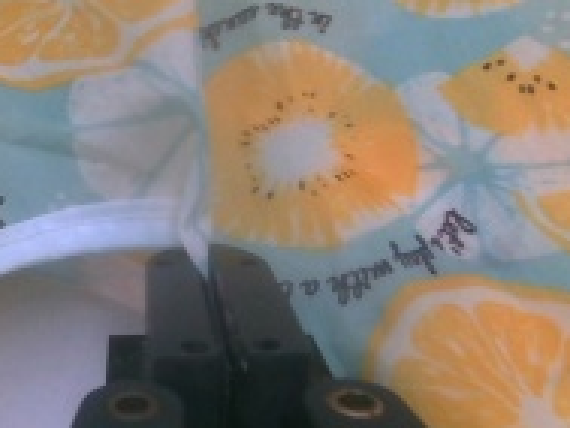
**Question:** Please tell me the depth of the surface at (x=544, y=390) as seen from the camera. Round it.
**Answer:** 10 centimeters.

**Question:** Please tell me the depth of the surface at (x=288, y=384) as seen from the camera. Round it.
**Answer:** 8 centimeters.

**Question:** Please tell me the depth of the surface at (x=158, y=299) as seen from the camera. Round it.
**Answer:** 9 centimeters.

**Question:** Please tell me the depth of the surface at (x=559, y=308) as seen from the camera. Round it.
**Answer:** 11 centimeters.

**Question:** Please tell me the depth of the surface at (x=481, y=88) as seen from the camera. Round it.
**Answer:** 13 centimeters.

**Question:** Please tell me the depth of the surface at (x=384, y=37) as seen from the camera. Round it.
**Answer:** 14 centimeters.

